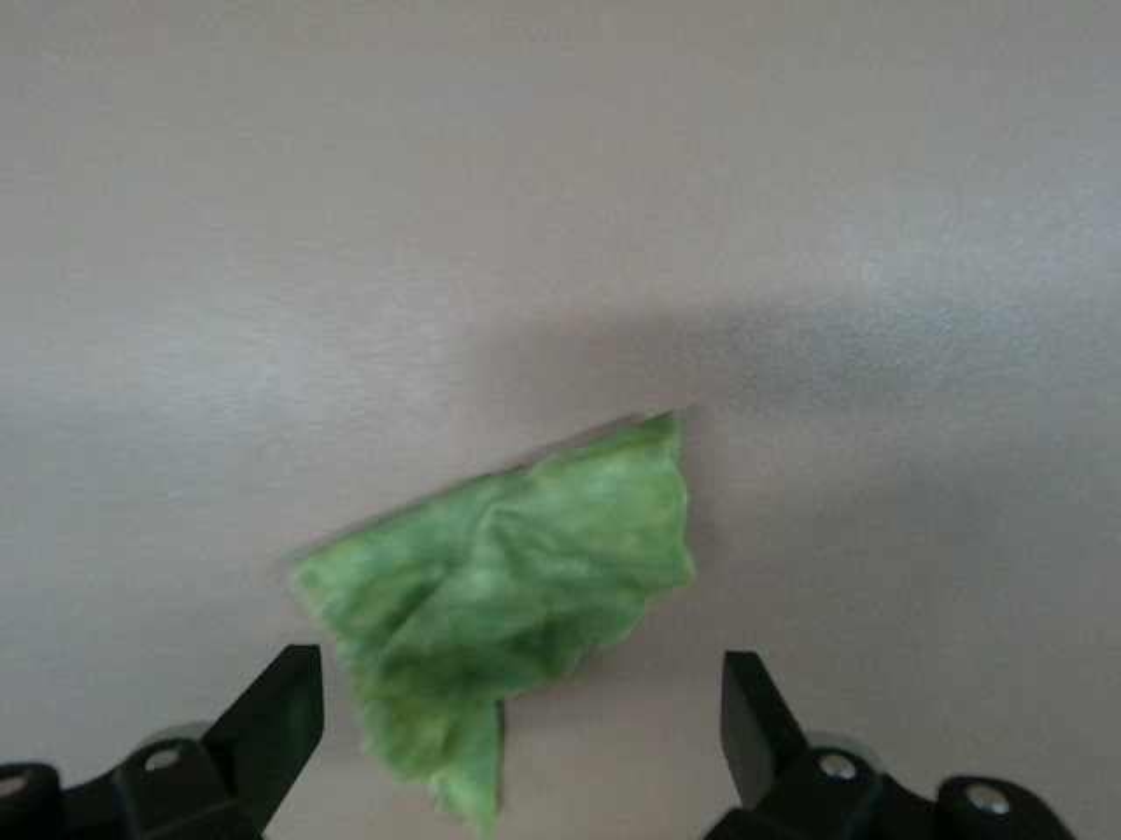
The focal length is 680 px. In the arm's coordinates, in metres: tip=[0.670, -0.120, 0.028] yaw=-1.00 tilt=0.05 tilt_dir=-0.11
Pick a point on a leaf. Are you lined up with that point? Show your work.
Leaf: at (507, 585)
Spot straight below the gripper: (525, 651)
Gap right in the picture: about -0.005 m
Gap up in the picture: about 0.019 m
Picture right, in the arm's axes = (cos(yaw), sin(yaw)) = (cos(-1.00), sin(-1.00)) = (0.540, -0.841)
Picture up, in the arm's axes = (-sin(yaw), cos(yaw)) = (0.841, 0.540)
Move = gap right * picture right + gap up * picture up = -0.005 * (0.540, -0.841) + 0.019 * (0.841, 0.540) = (0.013, 0.014) m
Target = tip + move = (0.670, -0.120) + (0.013, 0.014) = (0.683, -0.106) m
Distance to move = sqrt(0.013^2 + 0.014^2) = 0.019 m
Lined up (within 0.02 m)? 0.019 < 0.02, so yes
